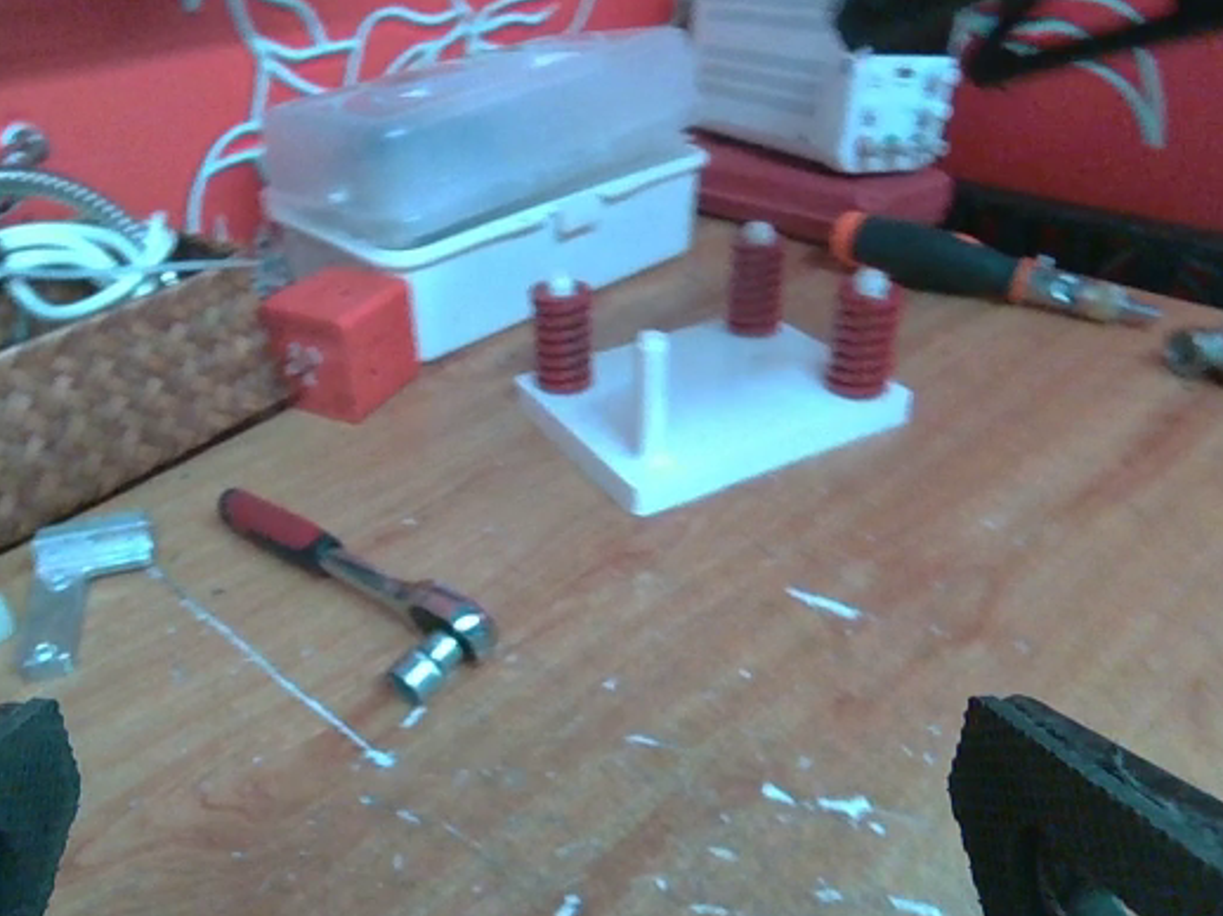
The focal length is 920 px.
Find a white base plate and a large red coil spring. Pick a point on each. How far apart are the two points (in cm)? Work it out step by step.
White base plate: at (754, 409), depth ≈ 44.2 cm
Large red coil spring: at (754, 315), depth ≈ 49.8 cm
Gap in the image plane ≈ 5.4 cm
Depth gap = 49.8 − 44.2 = 5.6 cm
Total distance = √(gap in the image plane² + depth gap²) = √(5.4² + 5.6²) = 7.8 cm
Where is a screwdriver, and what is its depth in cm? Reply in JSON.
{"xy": [938, 260], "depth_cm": 56.3}
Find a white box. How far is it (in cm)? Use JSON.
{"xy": [622, 225], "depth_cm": 58.9}
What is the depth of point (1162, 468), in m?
0.406
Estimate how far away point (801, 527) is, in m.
0.386
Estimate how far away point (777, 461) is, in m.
0.422
